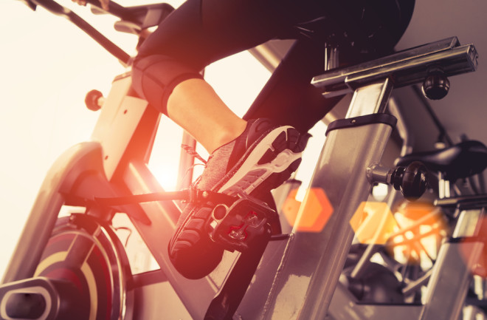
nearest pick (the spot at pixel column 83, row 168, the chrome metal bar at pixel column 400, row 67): the chrome metal bar at pixel column 400, row 67
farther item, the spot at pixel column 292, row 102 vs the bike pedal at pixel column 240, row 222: the spot at pixel column 292, row 102
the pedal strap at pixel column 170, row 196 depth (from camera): 0.803 metres
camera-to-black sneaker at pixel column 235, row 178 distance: 0.796 metres
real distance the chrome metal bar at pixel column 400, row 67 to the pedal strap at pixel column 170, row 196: 0.403 metres
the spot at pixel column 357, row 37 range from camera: 0.887 metres
